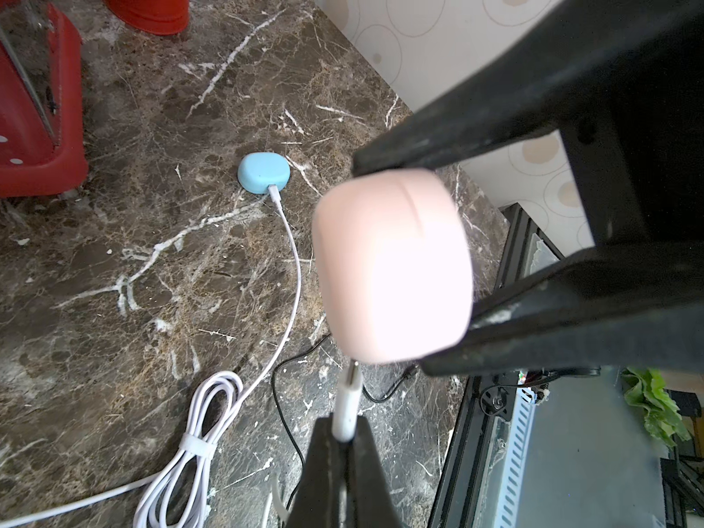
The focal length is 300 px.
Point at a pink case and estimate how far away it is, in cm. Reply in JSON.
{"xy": [391, 265], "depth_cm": 5.4}
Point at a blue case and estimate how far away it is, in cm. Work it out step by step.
Pixel: (265, 172)
Edges: (237, 173), (290, 173)
Apparent size = 290 - 237 = 53 px
Physical size ≈ 5.9 cm
Depth = focal length · physical size / apparent size = 300 · 5.9 / 53 = 33.4 cm
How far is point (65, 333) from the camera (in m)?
0.234
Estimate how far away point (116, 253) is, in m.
0.266
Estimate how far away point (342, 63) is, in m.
0.503
